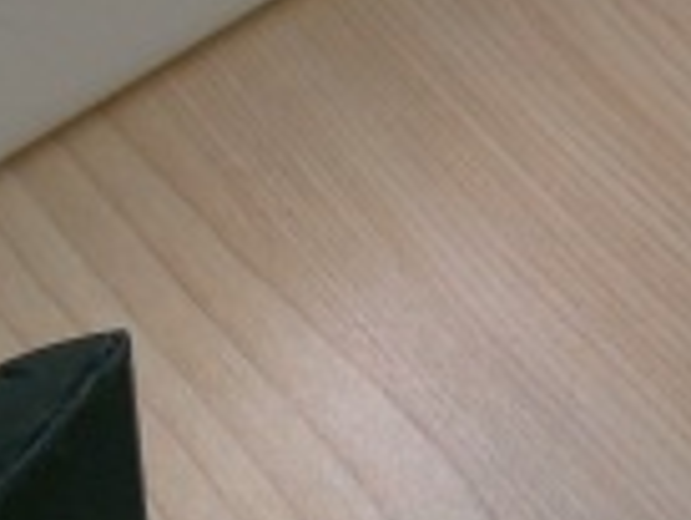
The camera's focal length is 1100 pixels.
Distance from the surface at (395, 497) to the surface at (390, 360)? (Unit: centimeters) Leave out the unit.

2.5

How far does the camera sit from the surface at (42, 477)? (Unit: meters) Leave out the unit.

0.081

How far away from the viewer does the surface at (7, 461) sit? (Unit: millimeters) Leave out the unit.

78

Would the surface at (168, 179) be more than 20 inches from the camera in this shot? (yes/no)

No

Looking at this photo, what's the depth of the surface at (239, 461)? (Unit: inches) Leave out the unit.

7.3

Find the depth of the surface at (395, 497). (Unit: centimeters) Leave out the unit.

17.7

